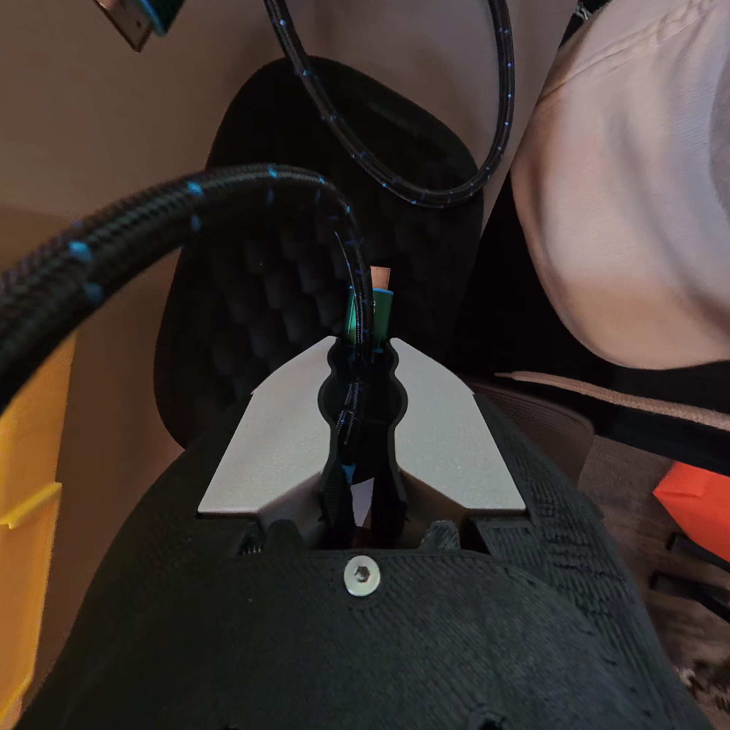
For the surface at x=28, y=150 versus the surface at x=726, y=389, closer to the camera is the surface at x=28, y=150.
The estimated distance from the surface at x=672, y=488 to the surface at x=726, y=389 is 145.2 centimeters.
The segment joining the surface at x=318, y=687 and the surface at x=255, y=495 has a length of 3.5 centimeters.
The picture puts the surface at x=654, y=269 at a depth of 17.2 centimeters.
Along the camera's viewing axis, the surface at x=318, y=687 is 3.9 centimeters out.
